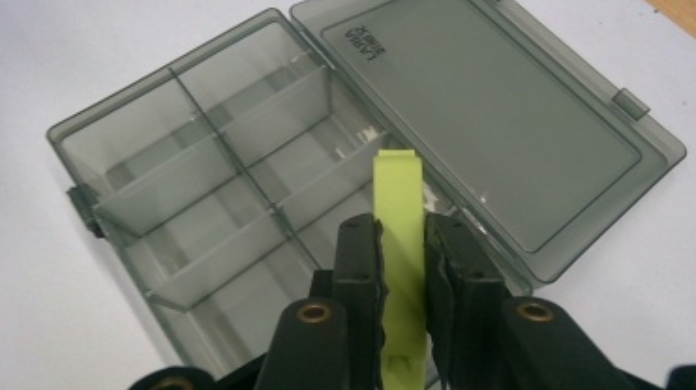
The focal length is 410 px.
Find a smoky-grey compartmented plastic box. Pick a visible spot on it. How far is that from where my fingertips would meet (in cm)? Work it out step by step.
Where the fingertips would meet: at (395, 244), depth ~ 11.2 cm
Smoky-grey compartmented plastic box: at (216, 160), depth ~ 20.6 cm
Ahead = object depth - fingertip depth = 20.6 - 11.2 = 9.4 cm
Right of the fingertips ~ -8.3 cm
Down from the fingertips ~ -3.7 cm
Straight-line distance = sqrt(ahead**2 + right**2 + down**2) = sqrt(9.4**2 + (-8.3)**2 + (-3.7)**2) = 13.1 cm
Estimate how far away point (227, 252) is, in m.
0.180
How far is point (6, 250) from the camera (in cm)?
21.3
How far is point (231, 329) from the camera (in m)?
0.201
